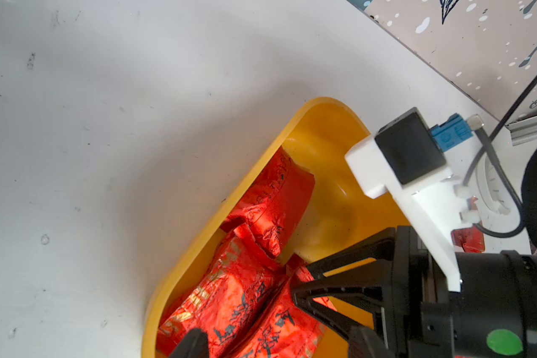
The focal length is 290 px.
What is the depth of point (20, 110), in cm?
17.9
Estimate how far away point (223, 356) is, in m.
0.19
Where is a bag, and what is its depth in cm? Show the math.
Location: (270, 208)
Opposite edges: (253, 234), (296, 165)
Size in pixels = √((296 − 253)² + (234 − 165)²) = 81 px
Real size ≈ 7.1 cm
Depth = focal length × real size ÷ size in pixels = 290 × 7.1 ÷ 81 = 25.4 cm
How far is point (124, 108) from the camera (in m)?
0.21
